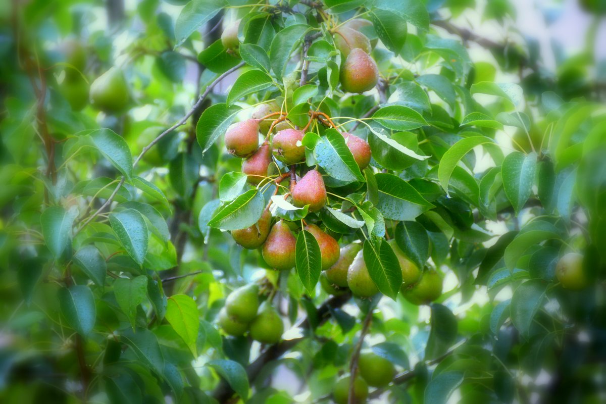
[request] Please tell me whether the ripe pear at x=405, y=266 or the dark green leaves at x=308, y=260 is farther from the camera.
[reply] The ripe pear
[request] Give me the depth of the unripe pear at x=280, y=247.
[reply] 1070 millimeters
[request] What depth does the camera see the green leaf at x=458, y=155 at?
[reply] 1107 millimeters
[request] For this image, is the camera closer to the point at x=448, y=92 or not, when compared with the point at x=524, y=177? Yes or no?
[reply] No
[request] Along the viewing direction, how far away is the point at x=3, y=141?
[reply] 1060 millimeters
